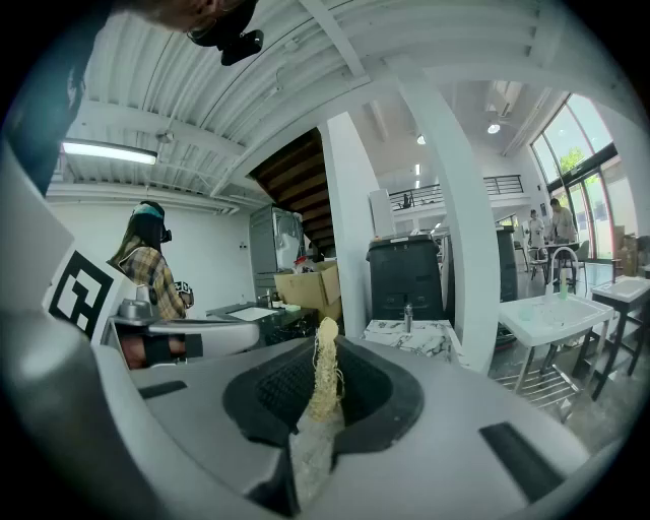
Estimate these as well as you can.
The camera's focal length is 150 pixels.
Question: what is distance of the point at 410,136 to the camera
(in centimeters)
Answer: I'd estimate 377.2cm.

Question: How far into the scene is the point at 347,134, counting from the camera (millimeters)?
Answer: Its depth is about 1858mm.

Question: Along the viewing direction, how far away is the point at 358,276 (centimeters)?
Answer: 140.7cm from the camera.

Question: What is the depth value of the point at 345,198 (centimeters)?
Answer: About 136.5cm from the camera.

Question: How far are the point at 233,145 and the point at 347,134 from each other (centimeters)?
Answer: Roughly 159.5cm in a straight line.

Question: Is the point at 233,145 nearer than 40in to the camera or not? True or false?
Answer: false

